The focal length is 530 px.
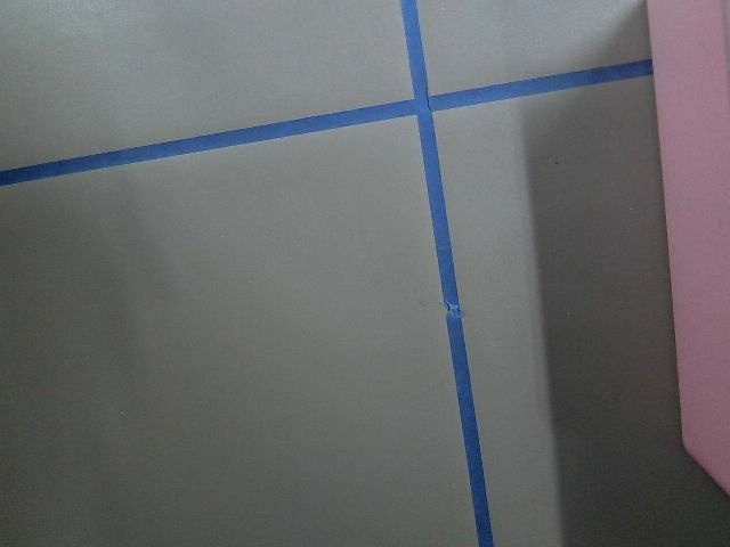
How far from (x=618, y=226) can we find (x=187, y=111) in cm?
29.2

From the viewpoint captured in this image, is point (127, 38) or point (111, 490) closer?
point (127, 38)

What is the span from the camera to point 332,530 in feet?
1.217

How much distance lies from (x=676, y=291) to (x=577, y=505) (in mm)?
156

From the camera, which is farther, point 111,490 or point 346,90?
point 111,490

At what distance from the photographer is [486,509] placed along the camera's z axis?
362 millimetres

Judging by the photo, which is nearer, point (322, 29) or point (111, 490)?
point (322, 29)

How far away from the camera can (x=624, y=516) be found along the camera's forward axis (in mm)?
355

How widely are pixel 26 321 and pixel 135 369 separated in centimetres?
8.5

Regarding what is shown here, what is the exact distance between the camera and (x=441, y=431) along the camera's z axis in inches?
14.15

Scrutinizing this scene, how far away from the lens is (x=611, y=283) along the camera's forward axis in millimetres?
343

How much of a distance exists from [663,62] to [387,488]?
0.322 m

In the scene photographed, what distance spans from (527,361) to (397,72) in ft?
0.681

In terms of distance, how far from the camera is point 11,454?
0.383 meters

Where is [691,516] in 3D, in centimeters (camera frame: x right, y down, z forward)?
(21.8, 16.1, 35.2)

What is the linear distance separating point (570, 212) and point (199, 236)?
246 millimetres

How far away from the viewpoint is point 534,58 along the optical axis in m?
0.335

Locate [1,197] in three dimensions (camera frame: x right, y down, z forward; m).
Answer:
(-0.253, -0.055, 0.368)

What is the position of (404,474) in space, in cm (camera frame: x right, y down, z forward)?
(2.7, 13.6, 36.4)

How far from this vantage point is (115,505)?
381mm

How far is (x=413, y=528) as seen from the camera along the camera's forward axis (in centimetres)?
36.6
